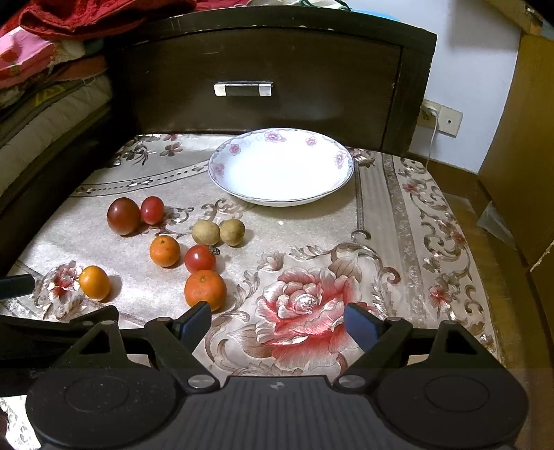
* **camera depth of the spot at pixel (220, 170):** 309 mm
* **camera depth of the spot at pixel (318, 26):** 248 mm
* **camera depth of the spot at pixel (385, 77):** 285 mm
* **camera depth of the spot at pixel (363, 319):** 102 mm
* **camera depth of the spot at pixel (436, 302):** 200 mm
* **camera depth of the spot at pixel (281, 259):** 241 mm
